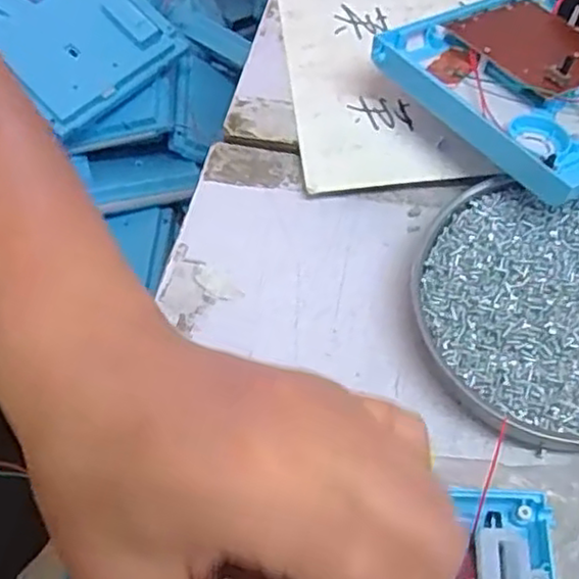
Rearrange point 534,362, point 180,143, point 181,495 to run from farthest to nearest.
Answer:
1. point 180,143
2. point 534,362
3. point 181,495

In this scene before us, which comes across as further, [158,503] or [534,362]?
[534,362]

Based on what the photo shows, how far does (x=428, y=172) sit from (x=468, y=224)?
43 millimetres

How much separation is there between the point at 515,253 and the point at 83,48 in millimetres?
563

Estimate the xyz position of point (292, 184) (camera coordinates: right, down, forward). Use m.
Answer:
(0.003, -0.055, 0.372)

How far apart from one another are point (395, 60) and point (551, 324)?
15.1 cm

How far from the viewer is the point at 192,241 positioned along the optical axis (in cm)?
35.5

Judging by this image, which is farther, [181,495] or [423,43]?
[423,43]

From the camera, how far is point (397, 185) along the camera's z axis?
0.362m

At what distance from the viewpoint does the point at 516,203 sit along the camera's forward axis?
0.332 m

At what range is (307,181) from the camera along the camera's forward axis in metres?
0.363

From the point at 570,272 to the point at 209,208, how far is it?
181mm

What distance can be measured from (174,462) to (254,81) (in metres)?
0.279

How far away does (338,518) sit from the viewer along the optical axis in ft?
0.541

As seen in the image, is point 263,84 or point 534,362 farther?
point 263,84

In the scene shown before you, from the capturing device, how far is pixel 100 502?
17.9cm

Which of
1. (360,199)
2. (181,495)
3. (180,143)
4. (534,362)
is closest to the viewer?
(181,495)

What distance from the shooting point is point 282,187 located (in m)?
0.373

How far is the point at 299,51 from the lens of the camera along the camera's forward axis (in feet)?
1.362

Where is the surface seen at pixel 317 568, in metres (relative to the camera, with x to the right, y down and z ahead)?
(0.007, 0.065, 0.162)

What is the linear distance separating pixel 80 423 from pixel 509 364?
0.187 metres

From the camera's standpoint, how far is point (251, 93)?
1.304 ft

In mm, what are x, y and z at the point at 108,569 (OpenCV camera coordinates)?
(-44, 70, 179)
